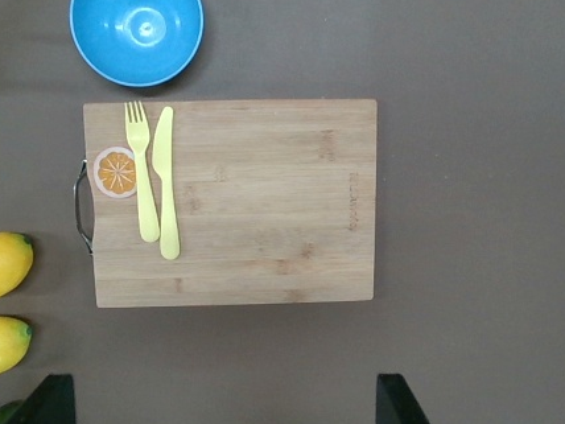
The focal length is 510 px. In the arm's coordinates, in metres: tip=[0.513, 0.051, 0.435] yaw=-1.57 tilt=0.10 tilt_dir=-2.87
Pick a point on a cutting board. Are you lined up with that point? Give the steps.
Cutting board: pixel (273, 176)
Where the gripper would land: (240, 179)
Gap right in the picture ≈ 0.039 m
Gap up in the picture ≈ 0.003 m
Picture right, in the arm's axes = (cos(yaw), sin(yaw)) = (cos(-1.57), sin(-1.57)) = (0.001, -1.000)
Picture up, in the arm's axes = (-sin(yaw), cos(yaw)) = (1.000, 0.001)
Move = gap right × picture right + gap up × picture up = 0.039 × (0.001, -1.000) + 0.003 × (1.000, 0.001) = (0.003, -0.039) m
New position = tip + move = (0.513, 0.051) + (0.003, -0.039) = (0.516, 0.012) m
Length of the move = √(0.003² + (-0.039)²) = 0.039 m
Lined up (within 0.02 m)? 0.039 ≥ 0.02, so no
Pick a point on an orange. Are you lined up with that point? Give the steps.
Orange: pixel (115, 176)
Where the gripper would land: (240, 179)
Gap right in the picture ≈ -0.138 m
Gap up in the picture ≈ 0.008 m
Picture right, in the arm's axes = (cos(yaw), sin(yaw)) = (cos(-1.57), sin(-1.57)) = (0.001, -1.000)
Picture up, in the arm's axes = (-sin(yaw), cos(yaw)) = (1.000, 0.001)
Move = gap right × picture right + gap up × picture up = -0.138 × (0.001, -1.000) + 0.008 × (1.000, 0.001) = (0.008, 0.138) m
New position = tip + move = (0.513, 0.051) + (0.008, 0.138) = (0.521, 0.189) m
Length of the move = √(0.008² + 0.138²) = 0.138 m
Lined up (within 0.02 m)? 0.138 ≥ 0.02, so no
